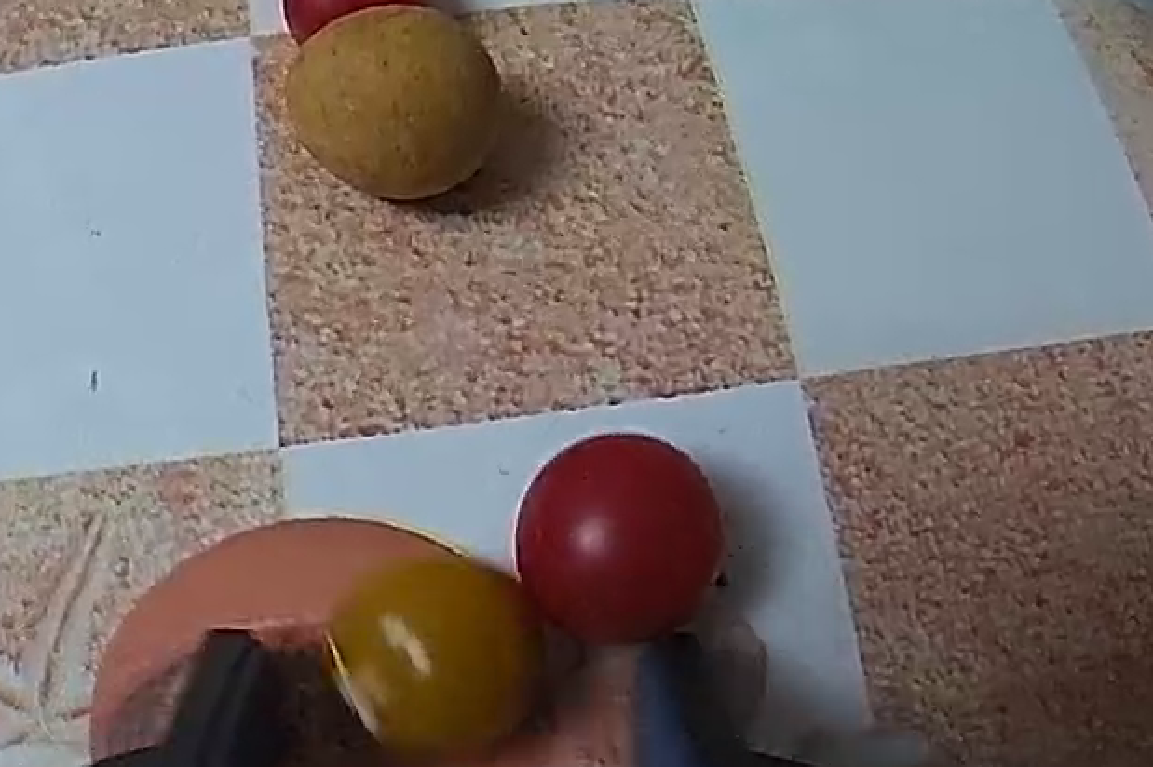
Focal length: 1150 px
* **the red tomato at pixel column 623, row 512 est. width:** 2 cm.
